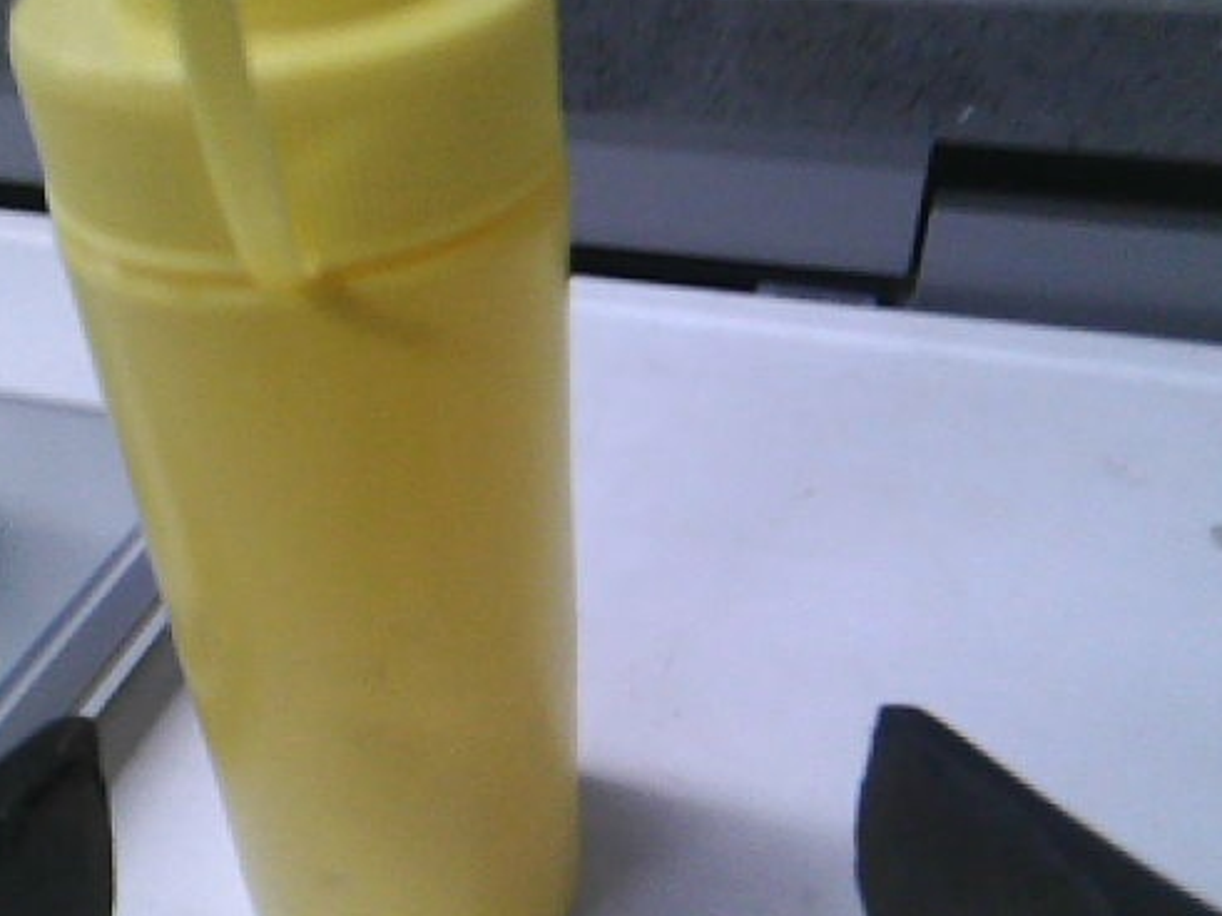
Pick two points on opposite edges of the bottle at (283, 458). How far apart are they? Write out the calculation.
True size ≈ 5.7 cm
Edges: (130, 469), (567, 439)
Size in pixels = sqrt((567 - 130)^2 + (469 - 439)^2) = 438 px
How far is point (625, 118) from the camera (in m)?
0.385
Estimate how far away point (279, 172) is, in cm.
12.0
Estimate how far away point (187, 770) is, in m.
0.263
